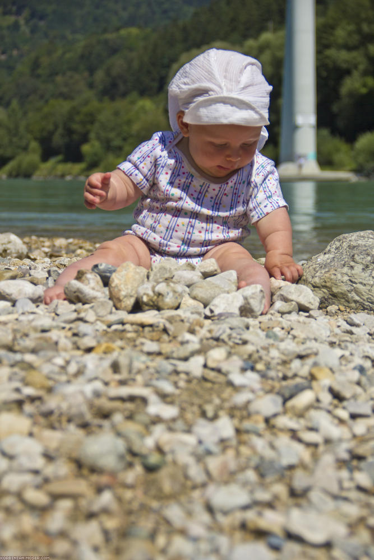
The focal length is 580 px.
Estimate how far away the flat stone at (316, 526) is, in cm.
102.3
